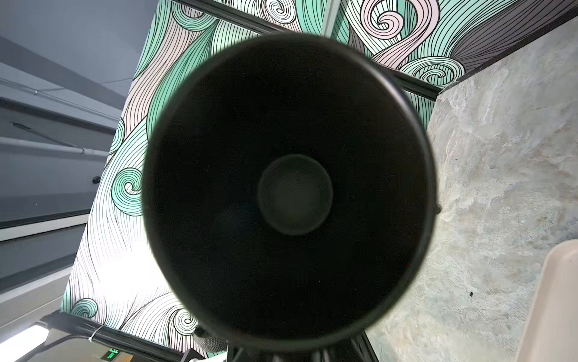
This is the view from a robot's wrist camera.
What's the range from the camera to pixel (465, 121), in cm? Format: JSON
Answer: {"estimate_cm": 48}
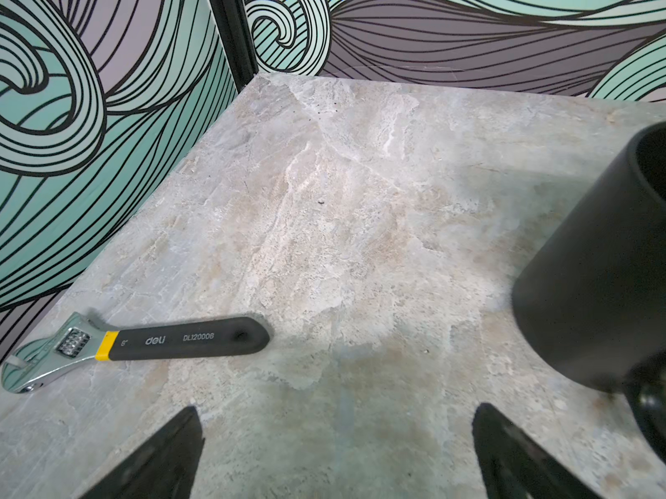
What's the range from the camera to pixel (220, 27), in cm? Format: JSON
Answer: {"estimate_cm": 38}
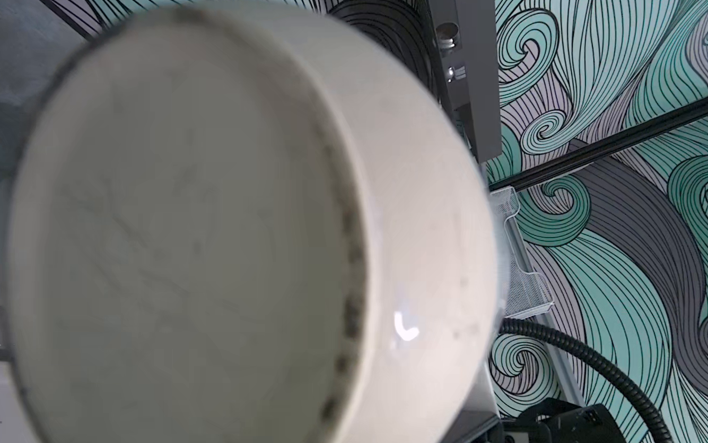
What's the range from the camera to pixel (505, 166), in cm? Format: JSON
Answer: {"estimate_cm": 81}
